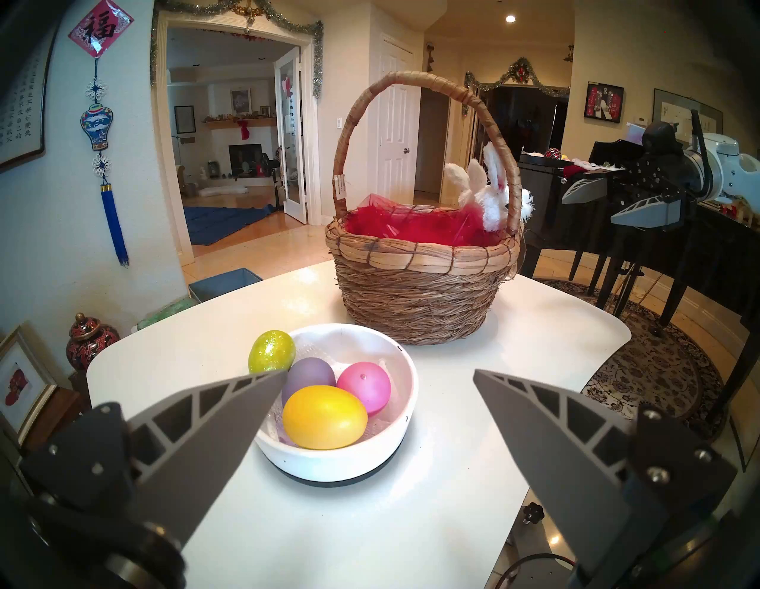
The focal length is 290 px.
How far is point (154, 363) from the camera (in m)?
0.291
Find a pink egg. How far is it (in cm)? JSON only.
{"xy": [363, 387], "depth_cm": 20.0}
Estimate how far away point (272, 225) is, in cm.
357.5
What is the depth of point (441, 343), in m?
0.339
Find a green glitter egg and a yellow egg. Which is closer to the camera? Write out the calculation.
Green glitter egg: at (271, 350), depth ≈ 21.3 cm
Yellow egg: at (324, 416), depth ≈ 16.9 cm
Comparison: 16.9 < 21.3
Answer: yellow egg
